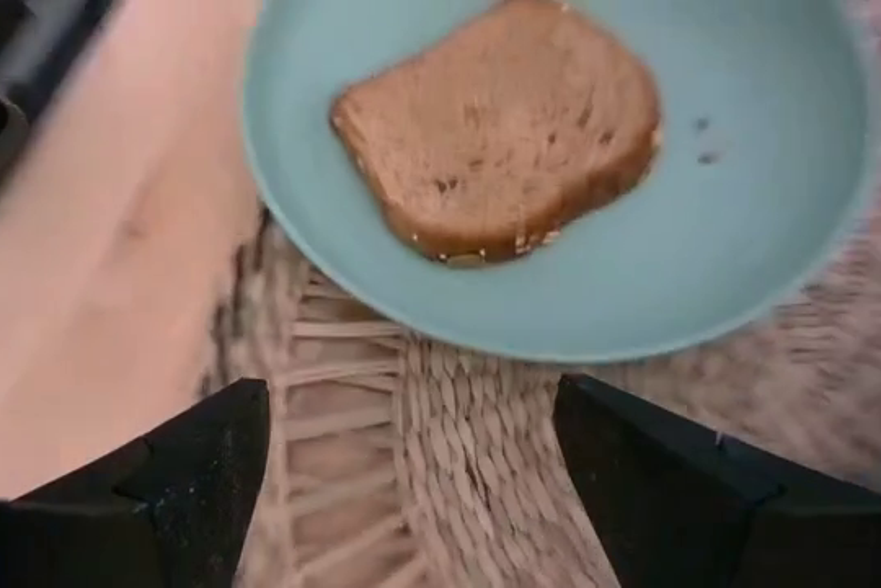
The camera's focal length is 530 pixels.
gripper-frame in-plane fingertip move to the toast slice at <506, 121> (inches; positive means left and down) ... -1.4, -1.9
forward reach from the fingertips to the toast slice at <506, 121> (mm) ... 92
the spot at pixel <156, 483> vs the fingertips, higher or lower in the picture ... lower
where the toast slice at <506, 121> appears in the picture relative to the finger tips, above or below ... above
